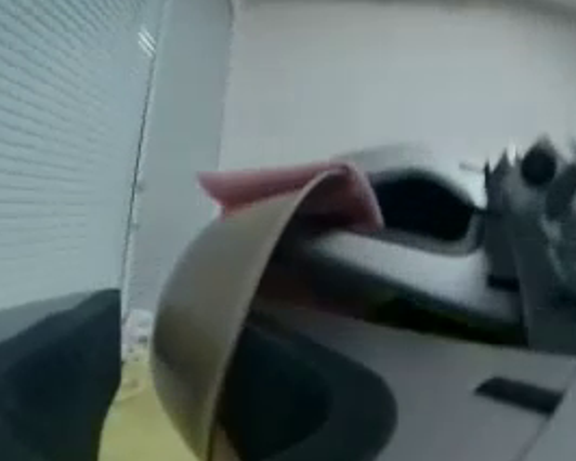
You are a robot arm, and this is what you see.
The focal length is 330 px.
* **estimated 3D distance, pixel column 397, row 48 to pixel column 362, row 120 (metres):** 0.6
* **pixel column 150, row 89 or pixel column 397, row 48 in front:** pixel column 150, row 89
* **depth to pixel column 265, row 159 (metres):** 1.9
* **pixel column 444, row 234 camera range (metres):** 0.2
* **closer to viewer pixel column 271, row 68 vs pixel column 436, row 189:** pixel column 436, row 189
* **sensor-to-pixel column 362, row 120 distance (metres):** 1.9
